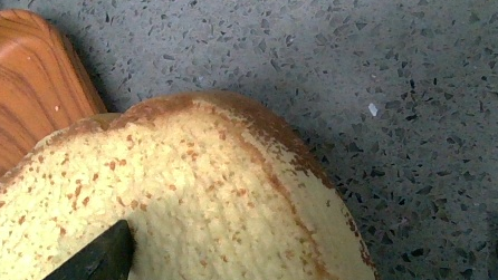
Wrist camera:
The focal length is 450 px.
Depth aside, aligning with the orange wooden tray at (x=8, y=85) needs a move of 11 cm left and 0 cm up.
From the lens, the orange wooden tray at (x=8, y=85) is about 17 cm away.
